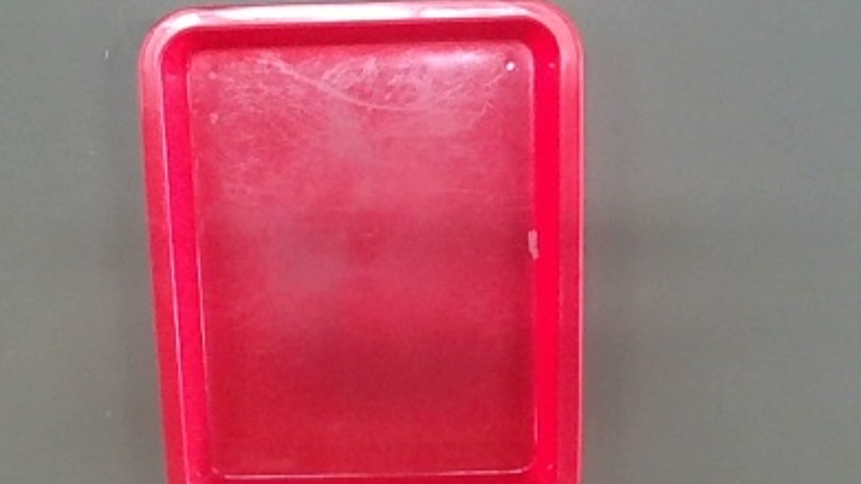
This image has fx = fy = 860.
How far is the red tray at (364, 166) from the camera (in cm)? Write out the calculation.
Real span ≈ 26.7 cm
Opposite edges: (155, 271), (580, 260)
Apparent span = √((580 - 155)² + (271 - 260)²) = 425 px
Depth = focal length × real span / apparent span = 860 × 26.7 / 425 = 54.0 cm
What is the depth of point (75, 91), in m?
0.546
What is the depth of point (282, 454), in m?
0.577
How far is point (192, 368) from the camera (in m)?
0.556
